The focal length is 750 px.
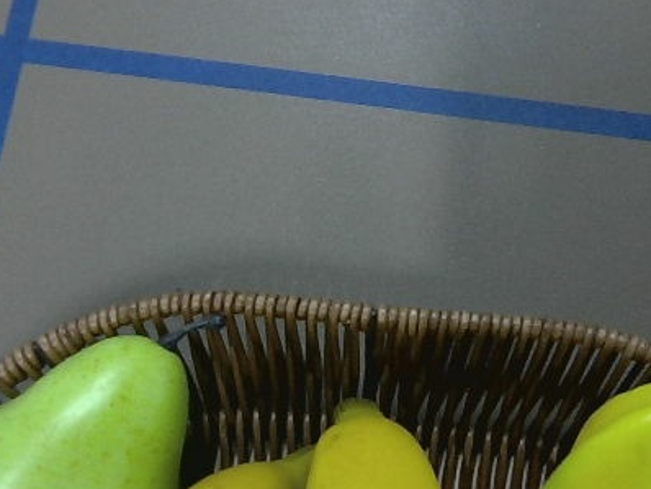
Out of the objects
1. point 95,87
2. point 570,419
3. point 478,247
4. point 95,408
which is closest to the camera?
point 95,408

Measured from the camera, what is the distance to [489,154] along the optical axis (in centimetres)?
27.7

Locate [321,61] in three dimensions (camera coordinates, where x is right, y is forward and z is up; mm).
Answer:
(-1, 290, 69)

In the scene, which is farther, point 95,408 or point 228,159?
point 228,159

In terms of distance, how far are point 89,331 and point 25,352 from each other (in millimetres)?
21

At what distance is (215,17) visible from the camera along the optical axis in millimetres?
297

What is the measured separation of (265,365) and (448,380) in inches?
2.36

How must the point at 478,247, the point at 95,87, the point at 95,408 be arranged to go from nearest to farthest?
the point at 95,408 < the point at 478,247 < the point at 95,87

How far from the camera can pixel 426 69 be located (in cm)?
28.6

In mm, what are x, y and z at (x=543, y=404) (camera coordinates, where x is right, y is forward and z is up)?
(71, 240, -52)

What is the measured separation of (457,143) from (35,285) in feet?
0.535

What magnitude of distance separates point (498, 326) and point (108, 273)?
14.3 centimetres

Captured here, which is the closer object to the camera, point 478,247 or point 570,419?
point 570,419

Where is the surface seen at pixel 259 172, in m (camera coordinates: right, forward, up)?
(-0.024, 0.283, 0.027)

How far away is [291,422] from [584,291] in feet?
0.371

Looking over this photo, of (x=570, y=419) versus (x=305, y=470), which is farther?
(x=570, y=419)

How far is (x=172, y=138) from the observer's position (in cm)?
28.8

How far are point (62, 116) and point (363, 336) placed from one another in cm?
14.7

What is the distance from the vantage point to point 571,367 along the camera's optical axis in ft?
0.745

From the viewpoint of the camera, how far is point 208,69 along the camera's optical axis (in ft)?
0.960

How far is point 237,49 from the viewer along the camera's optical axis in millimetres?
293

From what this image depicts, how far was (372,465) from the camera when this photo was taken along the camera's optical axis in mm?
168

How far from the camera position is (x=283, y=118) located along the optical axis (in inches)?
11.28
